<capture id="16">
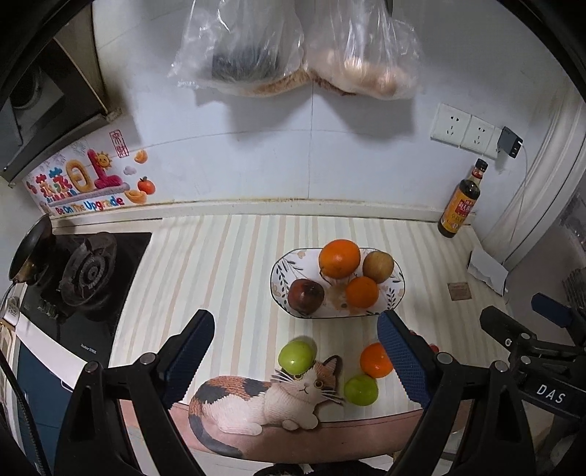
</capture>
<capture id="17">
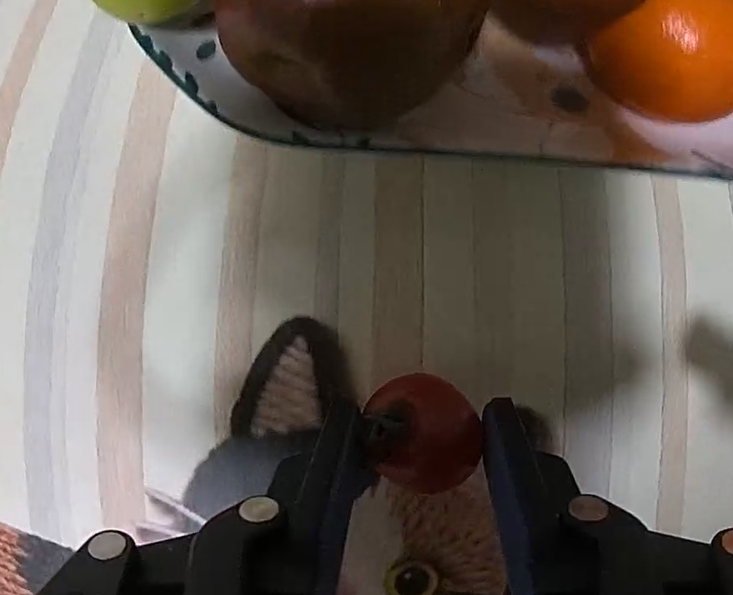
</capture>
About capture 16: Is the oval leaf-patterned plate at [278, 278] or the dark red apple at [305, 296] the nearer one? dark red apple
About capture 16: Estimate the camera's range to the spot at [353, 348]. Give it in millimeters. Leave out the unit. 381
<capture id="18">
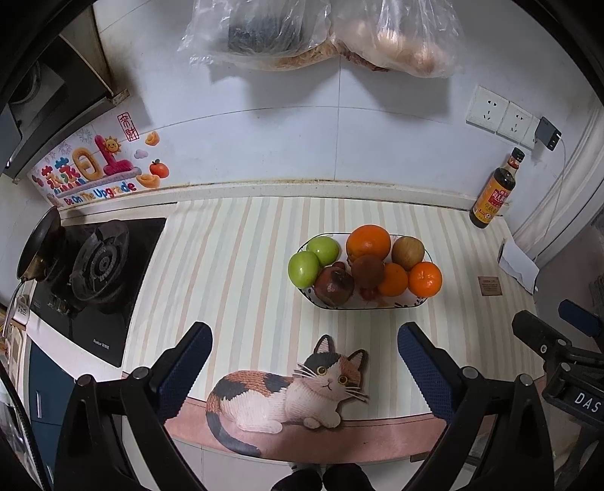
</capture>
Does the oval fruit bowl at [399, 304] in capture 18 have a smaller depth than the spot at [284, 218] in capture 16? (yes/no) yes
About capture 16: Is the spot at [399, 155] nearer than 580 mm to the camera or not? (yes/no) yes
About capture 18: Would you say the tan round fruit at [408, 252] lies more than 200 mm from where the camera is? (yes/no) yes
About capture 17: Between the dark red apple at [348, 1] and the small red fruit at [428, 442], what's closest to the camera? dark red apple
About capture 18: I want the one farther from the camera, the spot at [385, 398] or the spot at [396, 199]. spot at [396, 199]
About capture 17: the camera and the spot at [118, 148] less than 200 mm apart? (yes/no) yes
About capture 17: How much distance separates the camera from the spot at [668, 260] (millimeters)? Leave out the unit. 154
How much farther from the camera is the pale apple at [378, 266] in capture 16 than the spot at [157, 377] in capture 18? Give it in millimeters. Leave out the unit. 352
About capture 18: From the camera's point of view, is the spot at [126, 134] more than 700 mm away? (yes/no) no
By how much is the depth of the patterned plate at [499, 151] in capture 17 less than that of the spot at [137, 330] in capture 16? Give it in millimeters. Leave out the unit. 258
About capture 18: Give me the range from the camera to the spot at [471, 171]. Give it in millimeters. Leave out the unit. 431
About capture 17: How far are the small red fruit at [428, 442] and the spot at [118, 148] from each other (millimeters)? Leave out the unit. 128
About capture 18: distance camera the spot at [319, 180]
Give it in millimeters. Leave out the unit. 526
